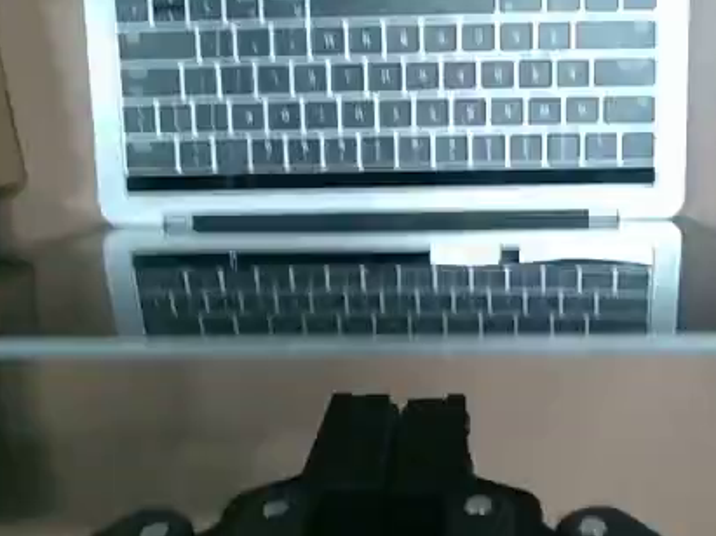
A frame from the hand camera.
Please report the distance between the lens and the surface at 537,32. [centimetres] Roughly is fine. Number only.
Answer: 32
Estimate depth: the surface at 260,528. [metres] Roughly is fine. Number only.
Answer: 0.10
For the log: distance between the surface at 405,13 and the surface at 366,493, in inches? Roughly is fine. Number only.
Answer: 11
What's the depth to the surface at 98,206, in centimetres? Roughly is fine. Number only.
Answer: 38
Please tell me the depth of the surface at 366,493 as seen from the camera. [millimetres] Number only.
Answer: 113
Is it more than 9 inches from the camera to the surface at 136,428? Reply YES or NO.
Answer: YES.
